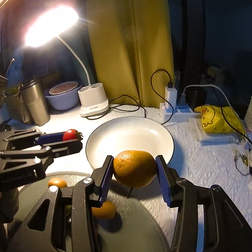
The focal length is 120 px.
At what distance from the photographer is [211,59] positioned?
0.279m

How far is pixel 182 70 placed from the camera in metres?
0.338

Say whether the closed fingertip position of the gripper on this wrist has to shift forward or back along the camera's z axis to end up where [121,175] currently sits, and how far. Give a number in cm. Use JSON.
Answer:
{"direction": "back", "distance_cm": 2.8}

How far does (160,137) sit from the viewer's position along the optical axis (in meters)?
0.259

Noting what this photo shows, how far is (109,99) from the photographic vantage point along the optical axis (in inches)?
17.19

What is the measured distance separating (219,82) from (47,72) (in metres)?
0.686

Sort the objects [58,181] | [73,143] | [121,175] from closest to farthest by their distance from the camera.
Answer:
[121,175], [73,143], [58,181]

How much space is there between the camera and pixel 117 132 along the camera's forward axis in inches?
11.47

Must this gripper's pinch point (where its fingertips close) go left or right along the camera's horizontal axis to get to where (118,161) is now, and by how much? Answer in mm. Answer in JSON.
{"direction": "left", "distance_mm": 18}

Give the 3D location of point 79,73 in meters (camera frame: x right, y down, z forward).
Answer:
(-0.165, -0.186, 0.370)

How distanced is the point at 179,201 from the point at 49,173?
260 mm

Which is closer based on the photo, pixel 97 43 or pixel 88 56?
pixel 97 43

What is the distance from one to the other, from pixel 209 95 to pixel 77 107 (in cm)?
46.9

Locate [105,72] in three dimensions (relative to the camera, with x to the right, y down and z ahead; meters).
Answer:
(-0.073, -0.179, 0.369)

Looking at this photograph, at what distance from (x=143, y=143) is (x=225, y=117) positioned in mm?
202

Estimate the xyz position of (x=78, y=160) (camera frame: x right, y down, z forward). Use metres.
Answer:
(-0.106, 0.074, 0.240)

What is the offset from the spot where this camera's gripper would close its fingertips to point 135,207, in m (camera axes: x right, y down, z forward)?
(0.002, 0.088, 0.025)

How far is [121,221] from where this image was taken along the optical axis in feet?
0.444

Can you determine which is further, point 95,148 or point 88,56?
point 88,56

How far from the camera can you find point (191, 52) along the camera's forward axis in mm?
284

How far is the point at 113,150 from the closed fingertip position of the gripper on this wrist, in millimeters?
129

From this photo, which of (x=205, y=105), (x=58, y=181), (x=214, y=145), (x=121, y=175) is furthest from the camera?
(x=205, y=105)

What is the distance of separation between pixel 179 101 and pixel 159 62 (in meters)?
0.134

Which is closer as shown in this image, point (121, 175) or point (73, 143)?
point (121, 175)

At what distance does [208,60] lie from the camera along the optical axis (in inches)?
11.27

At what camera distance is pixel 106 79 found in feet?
1.267

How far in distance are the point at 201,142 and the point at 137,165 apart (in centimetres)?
22.8
